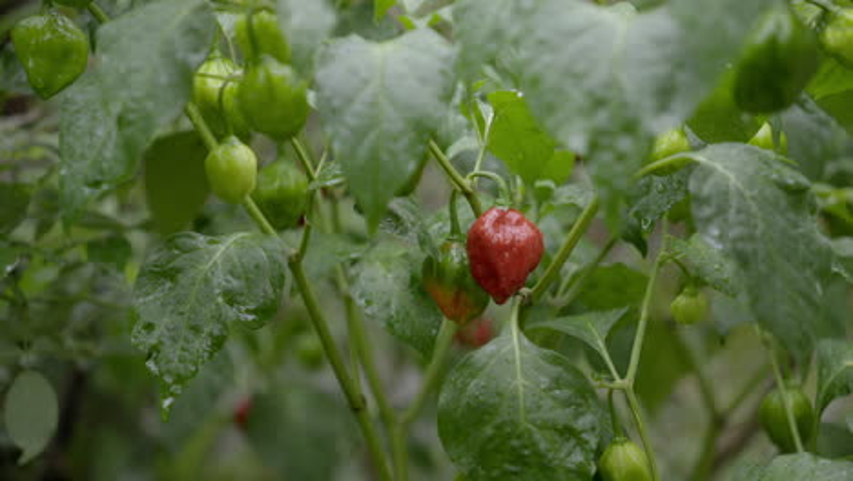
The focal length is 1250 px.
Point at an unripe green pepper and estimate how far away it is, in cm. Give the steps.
Position in the image: (775, 62)
Endpoints: (751, 112), (795, 15)
Apparent size = √((795 - 751)² + (112 - 15)²) = 107 px
True size ≈ 3.6 cm
Depth = focal length · true size / apparent size = 1250 · 3.6 / 107 = 42.1 cm
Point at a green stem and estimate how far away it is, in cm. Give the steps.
Position in the image: (646, 308)
Endpoints: (629, 383), (666, 223)
Apparent size = √((666 - 629)² + (383 - 223)²) = 164 px
True size ≈ 7.3 cm
Depth = focal length · true size / apparent size = 1250 · 7.3 / 164 = 55.6 cm
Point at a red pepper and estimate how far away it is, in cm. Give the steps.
Position in the image: (503, 252)
Endpoints: (498, 303), (507, 210)
Apparent size = √((507 - 498)² + (303 - 210)²) = 93 px
True size ≈ 3.8 cm
Depth = focal length · true size / apparent size = 1250 · 3.8 / 93 = 51.1 cm
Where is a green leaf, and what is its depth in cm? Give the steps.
Position in the image: (766, 239)
Endpoints: (720, 144), (813, 345)
Apparent size = √((813 - 720)² + (345 - 144)²) = 221 px
True size ≈ 8.0 cm
Depth = focal length · true size / apparent size = 1250 · 8.0 / 221 = 45.2 cm
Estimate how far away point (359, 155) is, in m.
0.41
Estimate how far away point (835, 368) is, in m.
0.59
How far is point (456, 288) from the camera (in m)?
0.53
